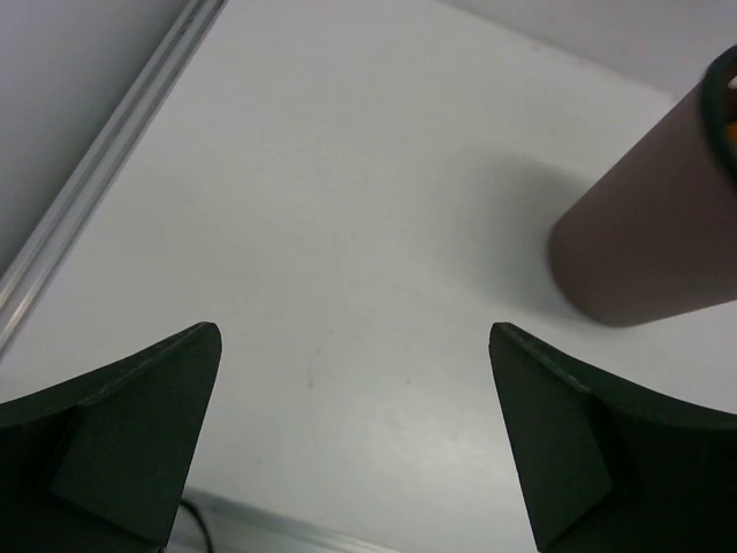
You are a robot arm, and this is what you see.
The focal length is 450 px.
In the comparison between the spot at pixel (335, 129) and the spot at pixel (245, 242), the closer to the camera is the spot at pixel (245, 242).
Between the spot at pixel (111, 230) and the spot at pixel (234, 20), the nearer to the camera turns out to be the spot at pixel (111, 230).
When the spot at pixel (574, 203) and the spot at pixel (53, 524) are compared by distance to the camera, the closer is the spot at pixel (53, 524).
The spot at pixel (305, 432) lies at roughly 41.2 centimetres from the camera.
